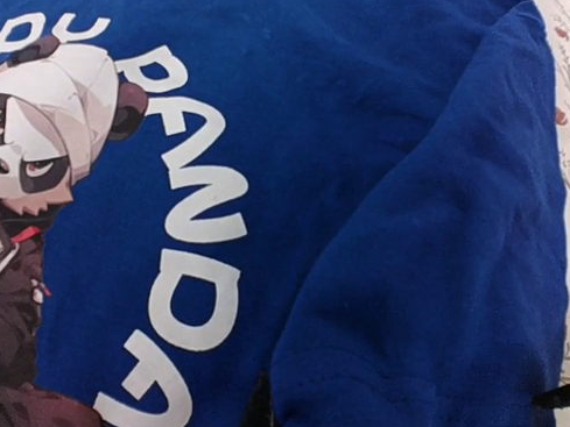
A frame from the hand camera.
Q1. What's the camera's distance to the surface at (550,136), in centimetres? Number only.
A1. 14.7

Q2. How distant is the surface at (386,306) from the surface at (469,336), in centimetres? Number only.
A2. 3.0

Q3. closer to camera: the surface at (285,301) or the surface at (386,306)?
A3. surface at (386,306)

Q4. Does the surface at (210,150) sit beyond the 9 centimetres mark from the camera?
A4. Yes

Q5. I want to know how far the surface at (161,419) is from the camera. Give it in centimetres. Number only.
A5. 10.0

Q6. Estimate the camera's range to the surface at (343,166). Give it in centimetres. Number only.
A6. 13.4

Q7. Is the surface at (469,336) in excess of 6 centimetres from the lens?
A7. Yes

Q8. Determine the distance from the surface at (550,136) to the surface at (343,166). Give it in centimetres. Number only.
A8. 10.1

